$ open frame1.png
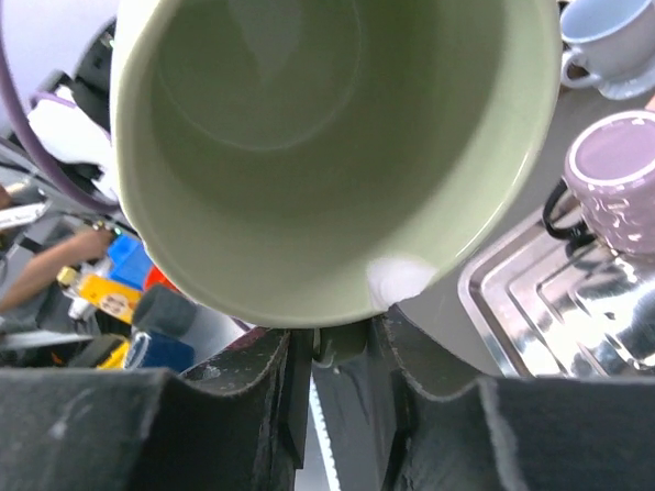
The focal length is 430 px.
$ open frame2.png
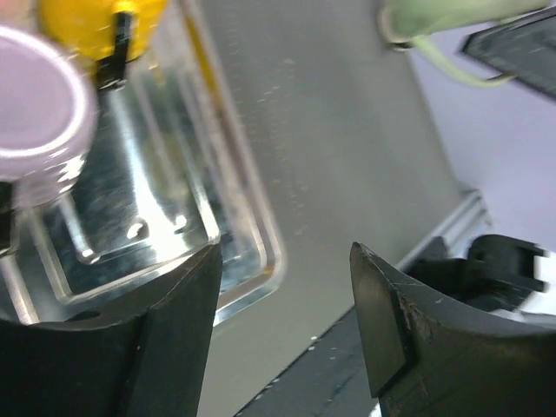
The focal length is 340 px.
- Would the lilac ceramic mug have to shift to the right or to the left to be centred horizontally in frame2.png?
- right
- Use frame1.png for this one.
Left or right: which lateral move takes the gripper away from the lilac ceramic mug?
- left
